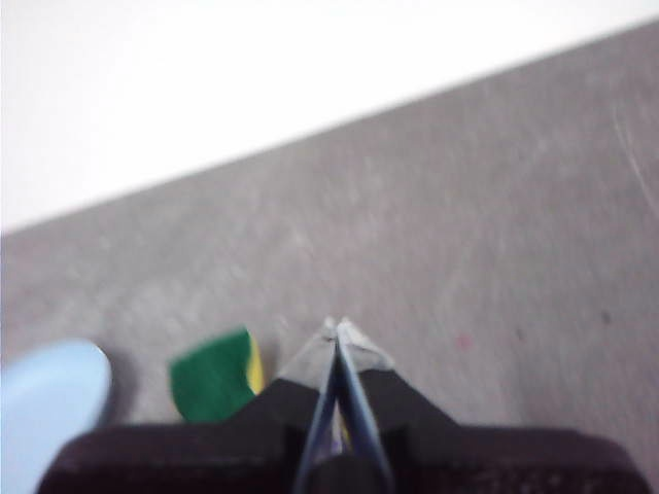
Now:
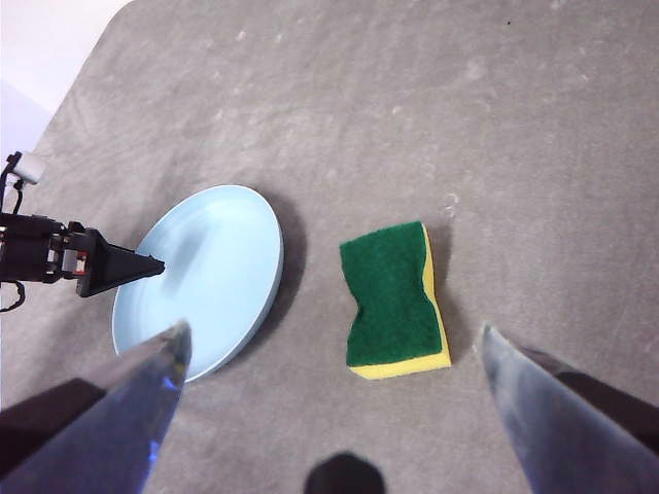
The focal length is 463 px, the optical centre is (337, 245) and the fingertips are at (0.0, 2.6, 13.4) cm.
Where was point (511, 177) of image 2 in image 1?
[327, 300]
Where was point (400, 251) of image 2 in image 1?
[226, 355]
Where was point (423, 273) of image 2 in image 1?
[247, 367]
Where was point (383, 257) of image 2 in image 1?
[211, 364]
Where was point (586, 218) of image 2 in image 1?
[384, 318]
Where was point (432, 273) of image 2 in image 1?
[259, 371]
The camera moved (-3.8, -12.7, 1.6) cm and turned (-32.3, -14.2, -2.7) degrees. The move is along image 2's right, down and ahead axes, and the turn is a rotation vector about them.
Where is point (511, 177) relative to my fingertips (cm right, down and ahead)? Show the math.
Same point in image 1: (327, 300)
Lens distortion: small
Corrected for the turn = (327, 300) rotated by (32.3, 14.2, 2.7) degrees = (456, 23)
Disparity in y = 23 - 177 = -154 px
Pixels from centre = 23 - 245 = -222 px
Depth = (focal length * move down - pixels from centre * move ahead) / disparity = (463 * (-12.7) - (-222) * 1.6) / (-154) = (-5880.1 - (-355.2)) / (-154) = -5524.9 / (-154) = 35.9 cm
Right of the camera ≈ 13.3 cm
Down from the camera ≈ -5.2 cm
From the fingertips = (right, down, depth) - fingertips = (13.3, -5.2, 35.9) - (0.0, 2.6, 13.4) = (13.3, -7.8, 22.5) cm
Is that point where the fingertips would close? no
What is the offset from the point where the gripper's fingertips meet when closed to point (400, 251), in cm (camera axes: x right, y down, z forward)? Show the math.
Same point in image 1: (226, 355)
Lens distortion: small
Corrected for the turn = (226, 355) rotated by (32.3, 14.2, 2.7) degrees = (346, 83)
Disparity in y = 83 - 251 = -168 px
Pixels from centre = 83 - 245 = -162 px
Depth = (focal length * move down - pixels from centre * move ahead) / disparity = (463 * (-12.7) - (-162) * 1.6) / (-168) = (-5880.1 - (-259.2)) / (-168) = -5620.9 / (-168) = 33.5 cm
Right of the camera = (x - centre x) * depth / focal length = (400 - 337) * 33.5 / 463 = 4.6 cm
Down from the camera = (y - centre y) * depth / focal length = (251 - 245) * 33.5 / 463 = 0.4 cm
From the fingertips = (right, down, depth) - fingertips = (4.6, 0.4, 33.5) - (0.0, 2.6, 13.4) = (4.6, -2.2, 20.1) cm
Is that point where the fingertips would close? no
